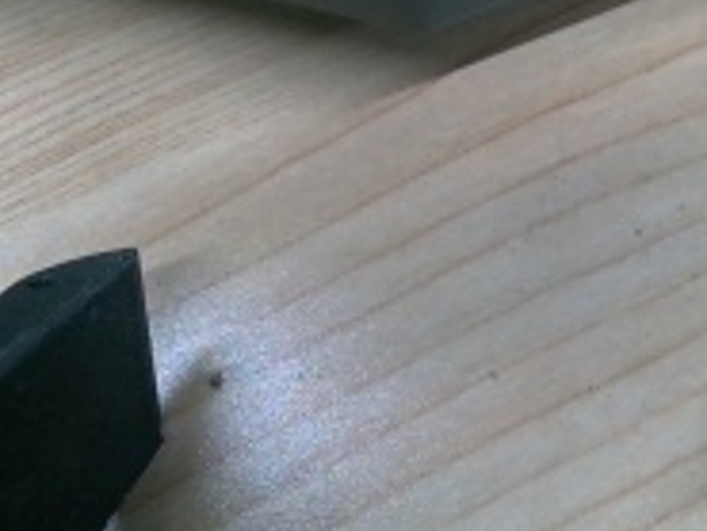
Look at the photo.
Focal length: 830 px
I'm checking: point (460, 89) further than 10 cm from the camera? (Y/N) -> Y
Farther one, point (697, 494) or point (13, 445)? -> point (697, 494)
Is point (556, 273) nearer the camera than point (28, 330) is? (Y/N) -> N
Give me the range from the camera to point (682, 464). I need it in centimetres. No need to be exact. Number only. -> 12
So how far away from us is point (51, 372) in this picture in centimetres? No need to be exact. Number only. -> 8
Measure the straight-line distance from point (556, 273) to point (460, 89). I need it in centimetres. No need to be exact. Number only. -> 4
